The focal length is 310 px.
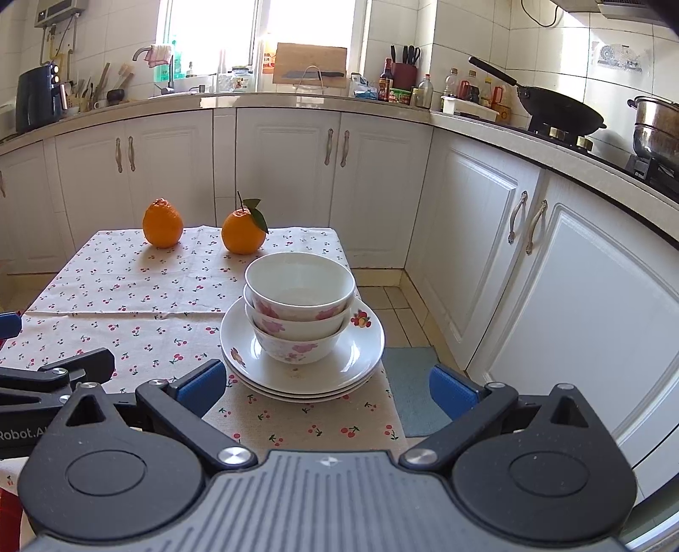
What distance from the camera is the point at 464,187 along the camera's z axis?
0.925m

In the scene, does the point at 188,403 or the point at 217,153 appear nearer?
the point at 188,403

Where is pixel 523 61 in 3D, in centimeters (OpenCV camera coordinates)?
(93.3, -110.0, 99.0)

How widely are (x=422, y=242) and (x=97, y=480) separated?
4.339 ft

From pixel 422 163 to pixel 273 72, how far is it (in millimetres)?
824

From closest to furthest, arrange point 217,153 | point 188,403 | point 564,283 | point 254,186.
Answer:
point 188,403
point 564,283
point 217,153
point 254,186

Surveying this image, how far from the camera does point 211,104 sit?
2.967 feet

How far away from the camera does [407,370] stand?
3.524ft

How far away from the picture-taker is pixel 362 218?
1286 millimetres

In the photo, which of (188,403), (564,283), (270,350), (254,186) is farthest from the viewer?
(254,186)

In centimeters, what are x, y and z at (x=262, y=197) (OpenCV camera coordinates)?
(-26.0, -36.5, 117.9)

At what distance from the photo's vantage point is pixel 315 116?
1.020 metres

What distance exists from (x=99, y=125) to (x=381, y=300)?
1.429 metres

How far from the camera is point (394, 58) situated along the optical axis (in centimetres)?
123.6

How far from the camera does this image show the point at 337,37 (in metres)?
1.266

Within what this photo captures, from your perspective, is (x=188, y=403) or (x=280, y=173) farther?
(x=280, y=173)

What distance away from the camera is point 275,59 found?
1.215 metres

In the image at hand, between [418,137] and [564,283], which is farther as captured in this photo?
[418,137]

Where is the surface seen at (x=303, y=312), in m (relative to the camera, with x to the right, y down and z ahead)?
(-0.022, 0.018, 0.272)

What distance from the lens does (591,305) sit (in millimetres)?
473

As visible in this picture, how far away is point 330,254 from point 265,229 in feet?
0.437

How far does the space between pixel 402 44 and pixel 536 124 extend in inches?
37.87

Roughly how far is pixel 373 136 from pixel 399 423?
41.97 inches
